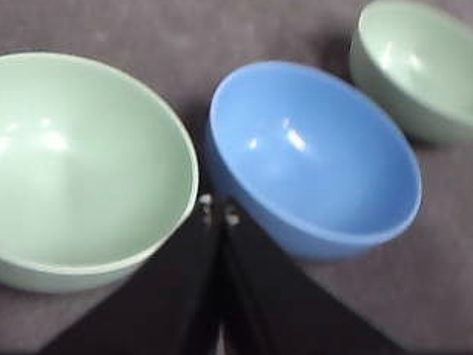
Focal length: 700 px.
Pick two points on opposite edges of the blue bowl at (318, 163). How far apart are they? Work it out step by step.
True span ≈ 13.5 cm
Opposite edges: (218, 86), (400, 233)
Apparent span = √((400 - 218)² + (233 - 86)²) = 234 px
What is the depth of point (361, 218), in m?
0.427
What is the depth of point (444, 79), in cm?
60.5
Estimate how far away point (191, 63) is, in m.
0.521
